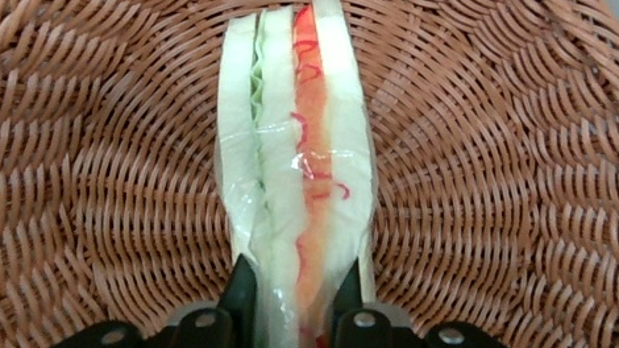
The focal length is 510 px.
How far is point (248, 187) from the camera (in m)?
0.15
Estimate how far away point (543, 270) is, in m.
0.24
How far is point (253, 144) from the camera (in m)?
0.16
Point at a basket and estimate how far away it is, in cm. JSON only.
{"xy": [532, 190], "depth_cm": 23.6}
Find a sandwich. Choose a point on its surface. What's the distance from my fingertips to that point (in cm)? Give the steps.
Where the fingertips would meet: pixel (300, 281), depth ≈ 16.3 cm
Sandwich: pixel (295, 150), depth ≈ 15.6 cm
Forward = object depth - fingertip depth = 15.6 - 16.3 = -0.7 cm
Right of the fingertips ≈ -0.1 cm
Down from the fingertips ≈ -4.2 cm
Straight-line distance = sqrt(forward^2 + right^2 + down^2) = sqrt((-0.7)^2 + (-0.1)^2 + (-4.2)^2) = 4.3 cm
